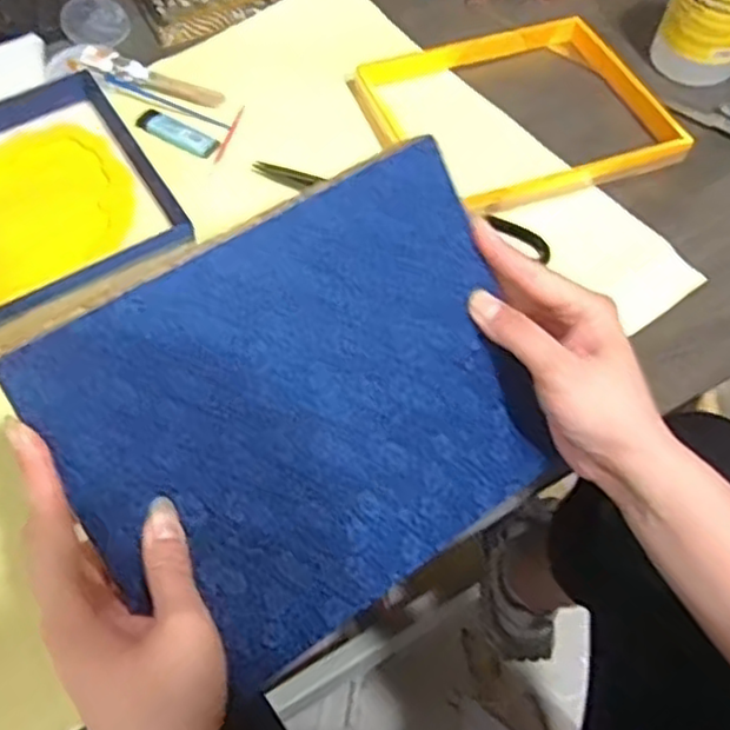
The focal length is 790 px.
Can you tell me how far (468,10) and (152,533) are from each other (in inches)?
24.48

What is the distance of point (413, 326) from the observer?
42.6 cm

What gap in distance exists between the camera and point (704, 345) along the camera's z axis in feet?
2.025

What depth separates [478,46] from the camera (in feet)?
2.367

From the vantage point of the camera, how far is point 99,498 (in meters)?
0.362

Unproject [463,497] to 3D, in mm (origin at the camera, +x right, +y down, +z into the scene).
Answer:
(54, 73, 452)

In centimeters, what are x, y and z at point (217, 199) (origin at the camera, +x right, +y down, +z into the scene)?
(-12.4, -13.8, 64.0)

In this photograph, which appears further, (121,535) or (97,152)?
(97,152)

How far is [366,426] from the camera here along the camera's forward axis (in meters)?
0.423

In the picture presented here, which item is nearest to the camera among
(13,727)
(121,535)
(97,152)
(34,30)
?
(121,535)

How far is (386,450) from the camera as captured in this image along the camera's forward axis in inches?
16.92

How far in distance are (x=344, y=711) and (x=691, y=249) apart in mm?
809

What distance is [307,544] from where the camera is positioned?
1.355ft

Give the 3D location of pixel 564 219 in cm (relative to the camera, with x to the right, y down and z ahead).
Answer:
(16.1, -11.8, 63.7)

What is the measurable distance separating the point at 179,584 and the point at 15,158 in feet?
1.417

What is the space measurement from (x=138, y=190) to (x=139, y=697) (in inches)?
15.92

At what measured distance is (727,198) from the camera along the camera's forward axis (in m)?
0.661

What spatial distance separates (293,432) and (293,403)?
15 millimetres

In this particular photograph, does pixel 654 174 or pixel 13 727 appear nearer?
pixel 13 727

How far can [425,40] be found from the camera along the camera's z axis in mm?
745

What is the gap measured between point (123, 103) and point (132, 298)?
1.269 ft

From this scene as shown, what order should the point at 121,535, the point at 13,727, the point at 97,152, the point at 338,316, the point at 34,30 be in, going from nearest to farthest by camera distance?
the point at 121,535, the point at 338,316, the point at 13,727, the point at 97,152, the point at 34,30

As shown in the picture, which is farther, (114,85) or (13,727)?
(114,85)
